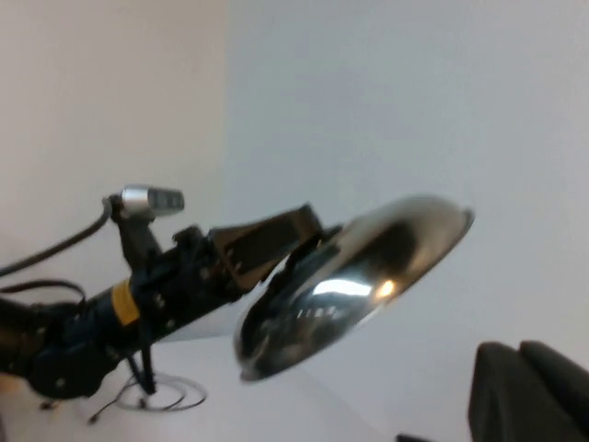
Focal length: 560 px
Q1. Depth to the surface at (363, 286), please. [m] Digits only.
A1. 0.330

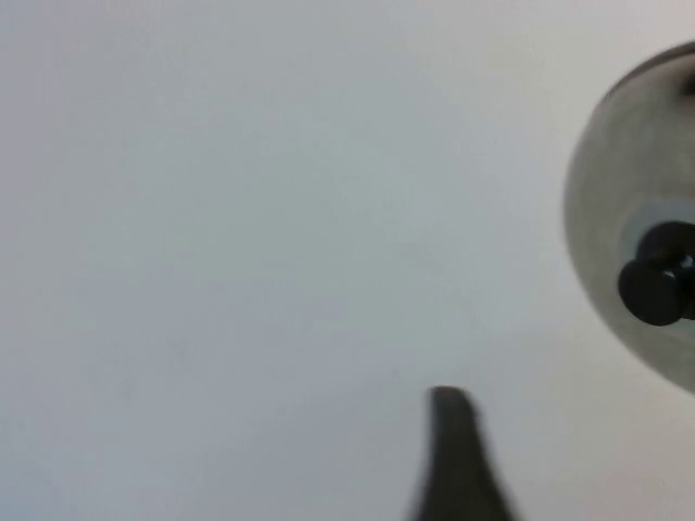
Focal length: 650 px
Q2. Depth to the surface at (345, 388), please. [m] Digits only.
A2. 0.434

